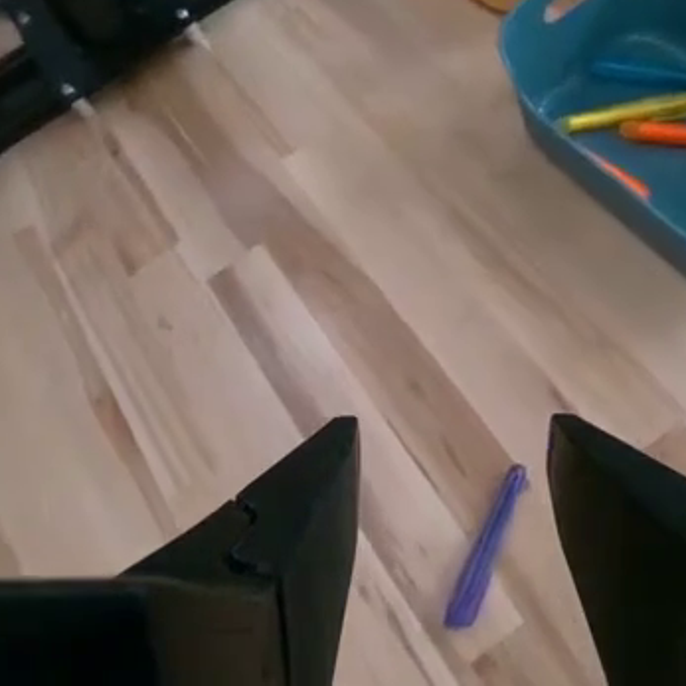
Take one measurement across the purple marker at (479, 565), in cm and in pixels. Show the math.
True span ≈ 8.8 cm
Opposite edges: (455, 628), (520, 465)
Span in pixels = √((520 − 455)² + (628 − 465)²) = 175 px
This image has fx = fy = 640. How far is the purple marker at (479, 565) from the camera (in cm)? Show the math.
Depth = focal length × true span ÷ span in pixels = 640 × 8.8 ÷ 175 = 32.2 cm
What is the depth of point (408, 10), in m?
0.486
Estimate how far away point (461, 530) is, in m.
0.336
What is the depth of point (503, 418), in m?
0.354
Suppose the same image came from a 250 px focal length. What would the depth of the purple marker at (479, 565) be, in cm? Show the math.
Depth = focal length × true span ÷ span in pixels = 250 × 8.8 ÷ 175 = 12.6 cm
